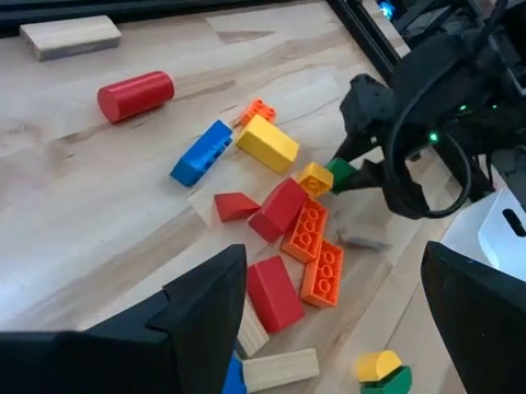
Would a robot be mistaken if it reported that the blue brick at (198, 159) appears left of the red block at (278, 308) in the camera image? no
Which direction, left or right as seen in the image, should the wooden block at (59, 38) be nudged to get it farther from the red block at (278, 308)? left
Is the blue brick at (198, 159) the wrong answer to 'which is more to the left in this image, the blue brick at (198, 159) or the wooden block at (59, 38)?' yes
